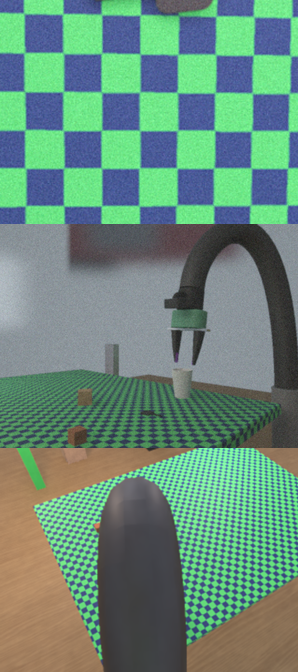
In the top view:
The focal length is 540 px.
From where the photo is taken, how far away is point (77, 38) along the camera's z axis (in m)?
0.25

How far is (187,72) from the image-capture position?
9.99 inches

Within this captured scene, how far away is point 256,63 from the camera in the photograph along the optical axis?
0.26 m

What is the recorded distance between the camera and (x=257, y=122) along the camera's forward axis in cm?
25.6

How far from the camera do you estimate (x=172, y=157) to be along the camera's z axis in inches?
9.94

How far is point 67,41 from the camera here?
0.25m
